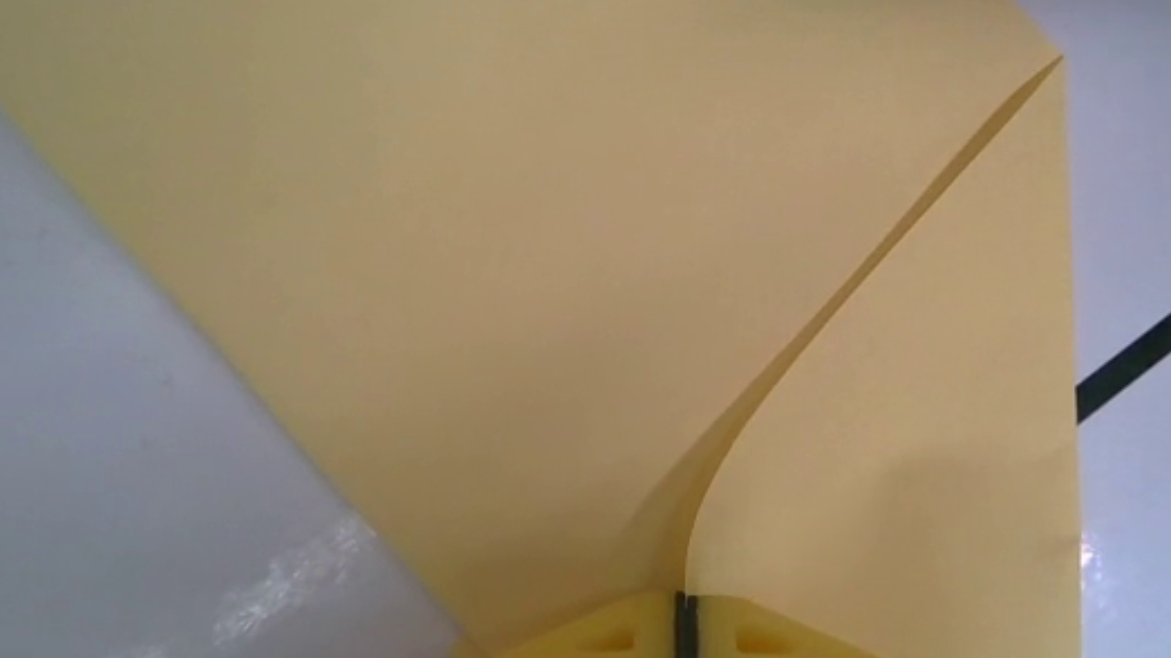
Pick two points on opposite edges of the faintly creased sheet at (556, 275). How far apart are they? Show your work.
Real span ≈ 10.3 cm
Edge pixels: (153, 275), (1066, 275)
Span in the image = 1066 − 153 = 913 px
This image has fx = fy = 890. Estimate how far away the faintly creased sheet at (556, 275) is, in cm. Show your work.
Depth = focal length × real span / span in the image = 890 × 10.3 / 913 = 10.0 cm
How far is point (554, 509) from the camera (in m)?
0.095
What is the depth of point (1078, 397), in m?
0.107
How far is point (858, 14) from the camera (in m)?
0.106
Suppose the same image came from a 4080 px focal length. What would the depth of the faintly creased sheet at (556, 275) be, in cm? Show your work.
Depth = focal length × real span / span in the image = 4080 × 10.3 / 913 = 46.0 cm
